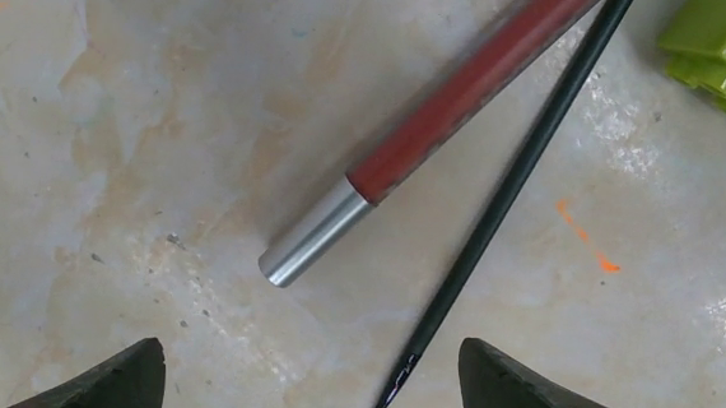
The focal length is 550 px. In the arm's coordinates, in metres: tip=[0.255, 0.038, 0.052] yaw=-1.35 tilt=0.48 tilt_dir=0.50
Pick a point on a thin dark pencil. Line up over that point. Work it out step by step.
Thin dark pencil: pixel (597, 37)
Going straight down, the gripper lands at: (329, 289)
Error right in the picture ≈ 0.069 m
Error up in the picture ≈ 0.078 m
Picture right, in the arm's axes = (cos(yaw), sin(yaw)) = (cos(-1.35), sin(-1.35)) = (0.219, -0.976)
Picture up, in the arm's axes = (-sin(yaw), cos(yaw)) = (0.976, 0.219)
Move = error right · picture right + error up · picture up = 0.069 · (0.219, -0.976) + 0.078 · (0.976, 0.219) = (0.091, -0.050) m
Goal = tip + move = (0.255, 0.038) + (0.091, -0.050) = (0.346, -0.012) m
Length of the move = √(0.091² + (-0.050)²) = 0.104 m
Lined up already (within 0.02 m)? 0.104 ≥ 0.02, so no
